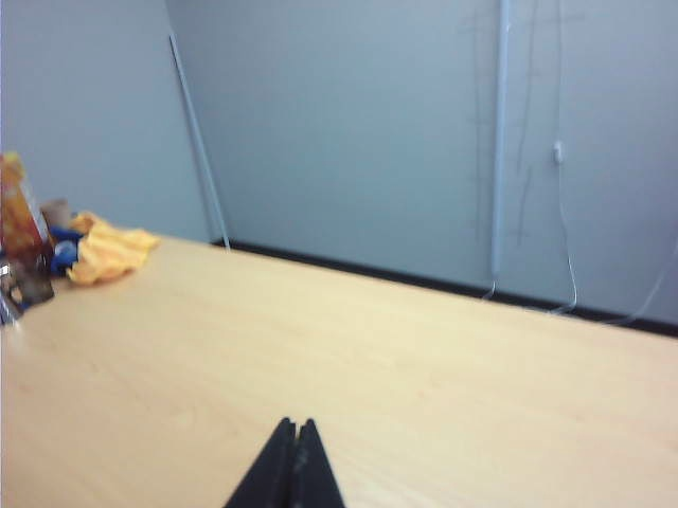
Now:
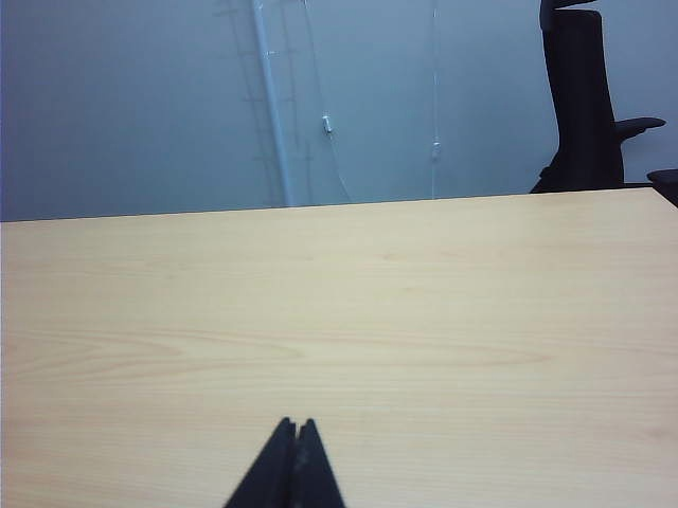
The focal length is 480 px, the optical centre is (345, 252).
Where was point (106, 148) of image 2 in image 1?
[330, 151]
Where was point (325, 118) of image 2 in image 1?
[557, 148]
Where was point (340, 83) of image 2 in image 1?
[584, 111]
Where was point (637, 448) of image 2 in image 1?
out of view
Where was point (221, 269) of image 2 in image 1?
[470, 401]
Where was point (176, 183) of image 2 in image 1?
[385, 191]
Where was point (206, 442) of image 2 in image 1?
out of view
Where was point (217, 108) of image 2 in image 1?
[440, 125]
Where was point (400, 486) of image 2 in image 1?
out of view
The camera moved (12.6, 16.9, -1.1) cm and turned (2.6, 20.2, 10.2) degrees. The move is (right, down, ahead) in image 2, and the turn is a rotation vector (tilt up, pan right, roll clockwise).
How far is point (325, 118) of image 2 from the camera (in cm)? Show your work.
In image 1: (557, 148)
Lens distortion: small
With the camera's turn undone = (557, 148) rotated by (-2.6, -20.2, -10.2) degrees = (358, 159)
Disparity in y = 159 - 118 = 41 px
Pixels from centre = 159 - 252 = -93 px
Depth = (focal length * move down - pixels from centre * move ahead) / disparity = (480 * 16.9 - (-93) * (-1.1)) / 41 = (8112 - 102.3) / 41 = 8009.7 / 41 = 195.4 cm
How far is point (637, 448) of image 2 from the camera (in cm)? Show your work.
In image 1: out of view, so can't triangulate
Estimated depth ~ 29.0 cm
